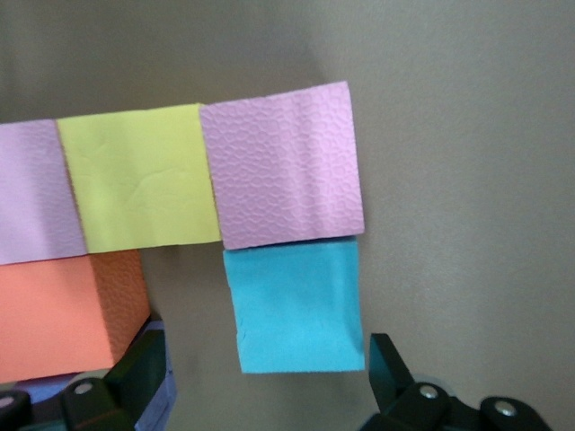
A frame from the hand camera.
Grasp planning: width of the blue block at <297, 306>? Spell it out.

Five centimetres

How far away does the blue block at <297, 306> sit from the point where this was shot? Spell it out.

Fifteen centimetres

